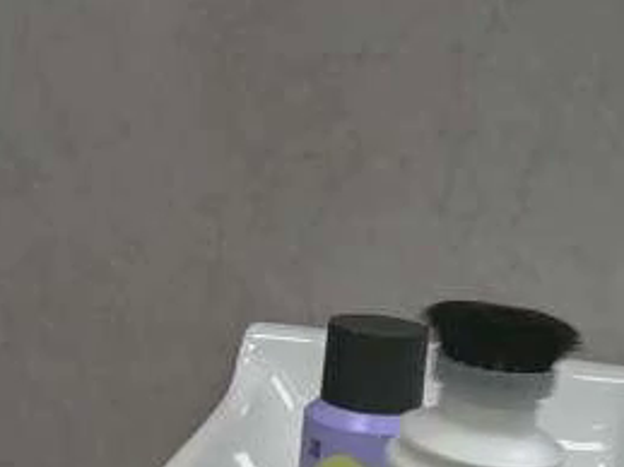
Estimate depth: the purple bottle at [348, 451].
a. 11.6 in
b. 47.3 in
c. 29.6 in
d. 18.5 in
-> a.
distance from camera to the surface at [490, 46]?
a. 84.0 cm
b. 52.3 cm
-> b.
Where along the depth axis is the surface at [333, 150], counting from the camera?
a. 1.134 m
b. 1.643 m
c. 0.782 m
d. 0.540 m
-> d.
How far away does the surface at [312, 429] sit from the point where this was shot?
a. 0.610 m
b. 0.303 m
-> b.
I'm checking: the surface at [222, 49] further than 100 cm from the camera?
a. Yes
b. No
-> b.
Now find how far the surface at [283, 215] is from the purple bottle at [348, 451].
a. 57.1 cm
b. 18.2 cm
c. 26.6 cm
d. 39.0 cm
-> c.
